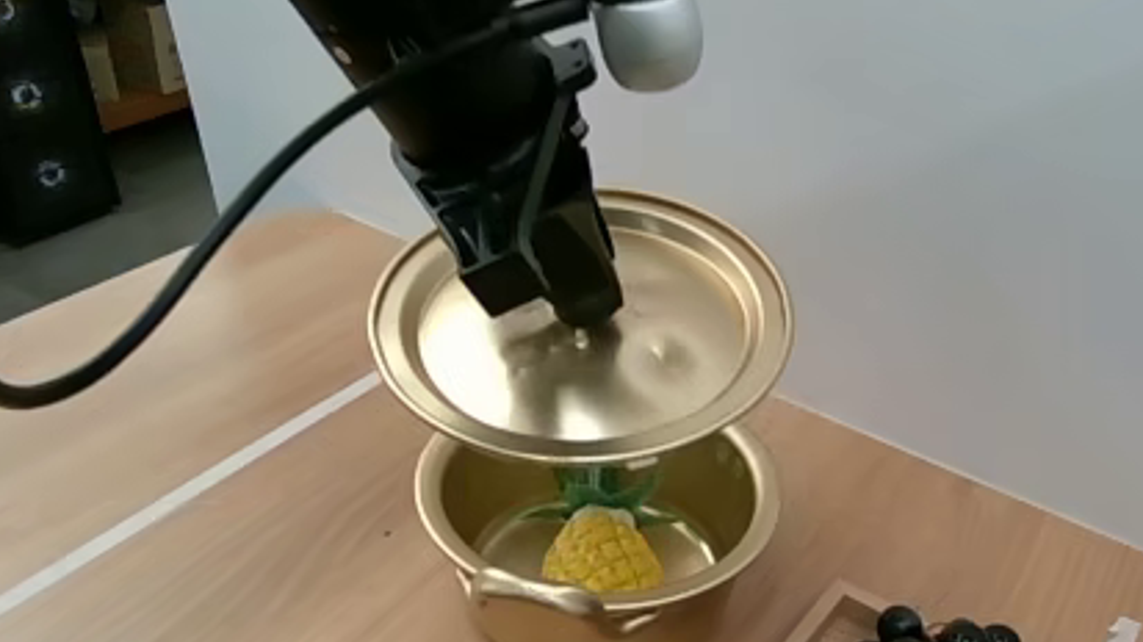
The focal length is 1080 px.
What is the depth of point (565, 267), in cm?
38.5
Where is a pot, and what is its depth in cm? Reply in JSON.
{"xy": [720, 482], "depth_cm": 52.9}
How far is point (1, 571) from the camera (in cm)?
51.4
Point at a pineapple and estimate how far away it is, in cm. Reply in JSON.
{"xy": [604, 554], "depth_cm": 47.2}
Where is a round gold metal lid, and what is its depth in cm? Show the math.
Position in the image: (524, 386)
Opposite edges: (389, 381), (782, 286)
Size in pixels = √((782 − 389)² + (381 − 286)²) = 404 px
True size ≈ 16.6 cm
Depth = focal length × true size / size in pixels = 1080 × 16.6 / 404 = 44.4 cm
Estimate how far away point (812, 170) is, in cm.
58.6
